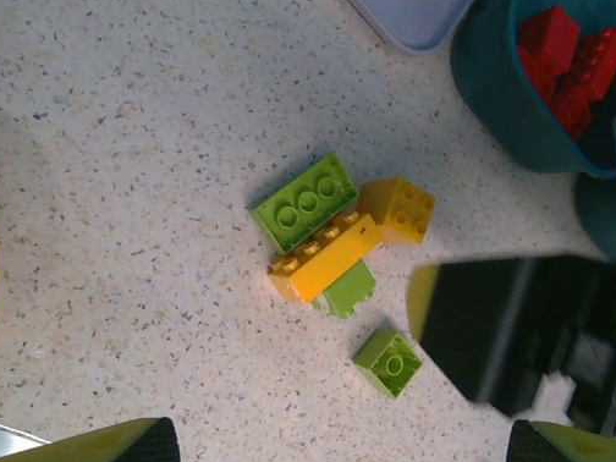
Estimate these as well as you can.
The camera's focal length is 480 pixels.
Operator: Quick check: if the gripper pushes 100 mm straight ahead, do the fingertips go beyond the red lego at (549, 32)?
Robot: no
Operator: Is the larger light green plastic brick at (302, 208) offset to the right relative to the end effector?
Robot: no
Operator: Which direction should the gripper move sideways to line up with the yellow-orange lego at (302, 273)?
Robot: left
